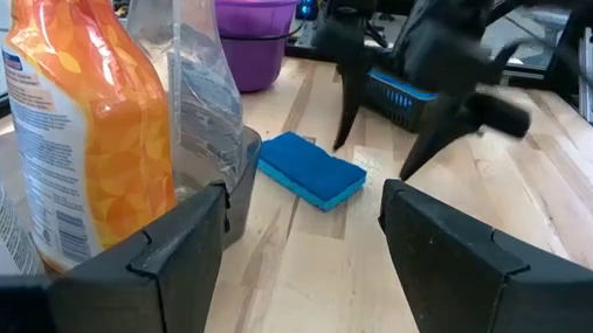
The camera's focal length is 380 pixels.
[request] Determine if the end effector, advanced 11 centimetres along its pointing direction, would still be short of the orange-and-white bottle at (83, 116). (Y/N)
[reply] N
[request] Test item: indicate whether the orange-and-white bottle at (83, 116) is located left or right of the gripper.
[reply] left
